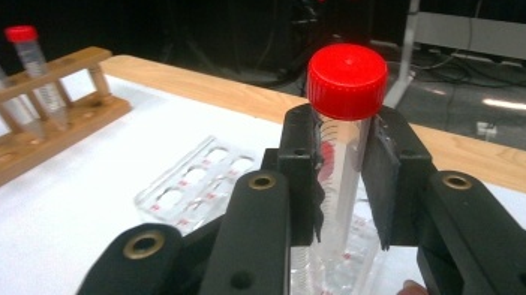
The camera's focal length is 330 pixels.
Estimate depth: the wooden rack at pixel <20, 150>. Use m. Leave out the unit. 0.346
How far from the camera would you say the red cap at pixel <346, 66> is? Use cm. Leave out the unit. 7.3
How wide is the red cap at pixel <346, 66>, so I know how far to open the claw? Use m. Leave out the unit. 0.017
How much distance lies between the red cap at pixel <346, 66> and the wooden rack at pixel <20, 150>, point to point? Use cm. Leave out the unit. 42.1
